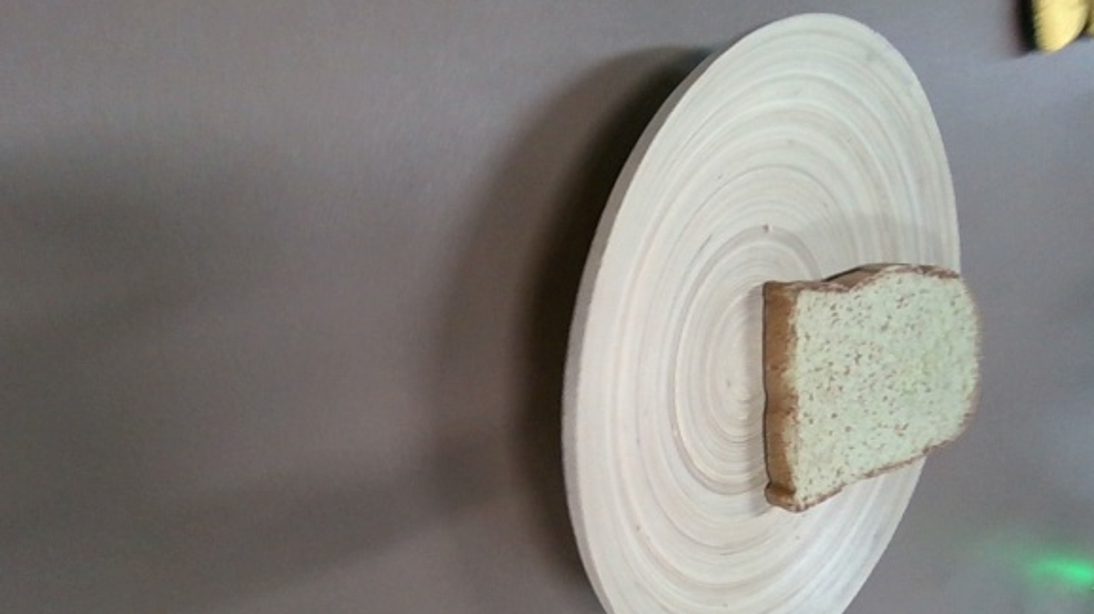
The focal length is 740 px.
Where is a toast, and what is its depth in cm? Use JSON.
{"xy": [871, 406], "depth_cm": 39.1}
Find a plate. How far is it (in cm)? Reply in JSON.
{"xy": [691, 419], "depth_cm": 34.0}
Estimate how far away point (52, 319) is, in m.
0.19
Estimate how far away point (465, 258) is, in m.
0.26
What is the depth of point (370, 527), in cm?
25.7
